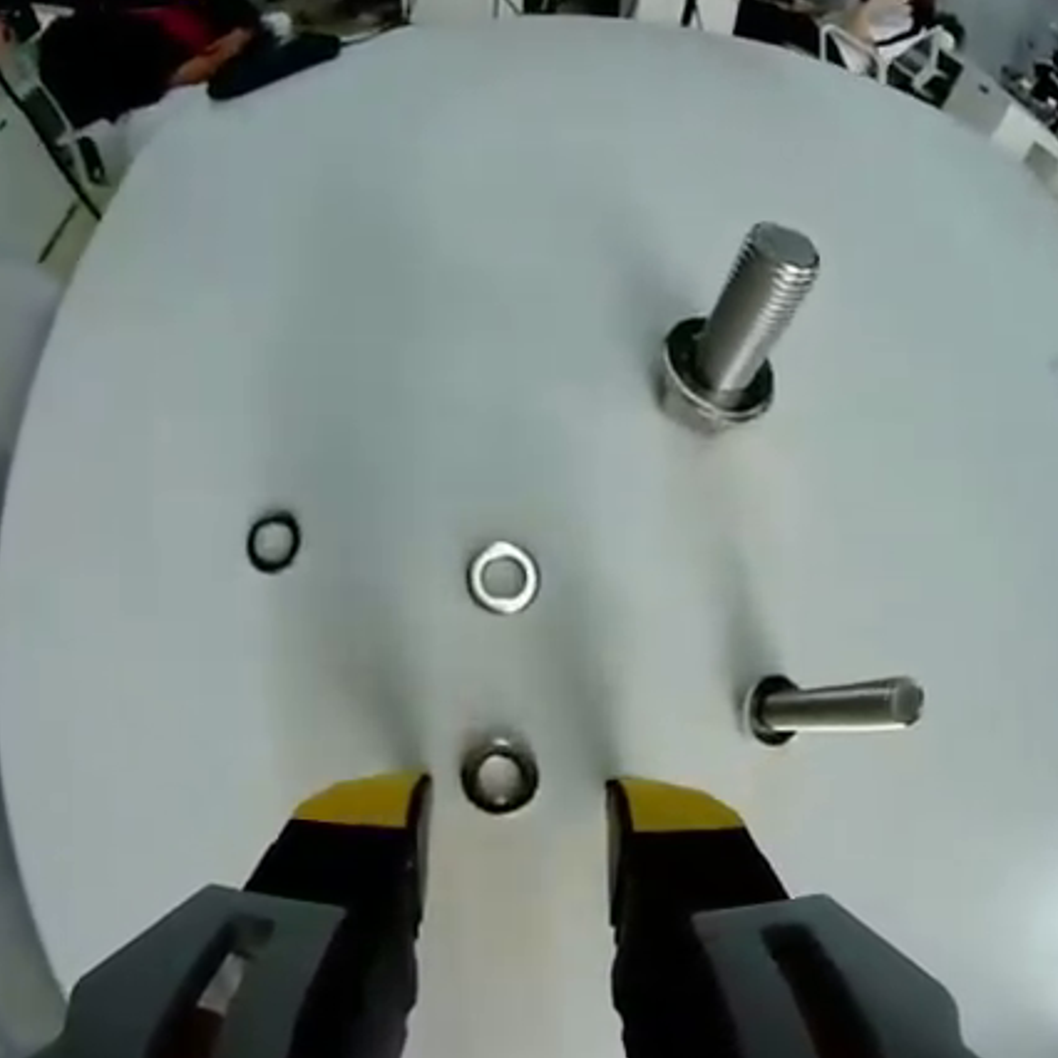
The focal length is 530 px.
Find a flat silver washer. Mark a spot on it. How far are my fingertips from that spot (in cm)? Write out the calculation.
Where the fingertips would meet: at (512, 794), depth ≈ 12.5 cm
Flat silver washer: at (480, 594), depth ≈ 13.9 cm
Ahead = object depth - fingertip depth = 13.9 - 12.5 = 1.4 cm
Right of the fingertips ≈ -0.8 cm
Down from the fingertips ≈ -5.1 cm
Total distance = √(ahead² + right² + down²) = √(1.4² + (-0.8)² + (-5.1)²) = 5.3 cm
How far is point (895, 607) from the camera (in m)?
0.14
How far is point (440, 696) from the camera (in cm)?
13.2
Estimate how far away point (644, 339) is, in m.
0.16
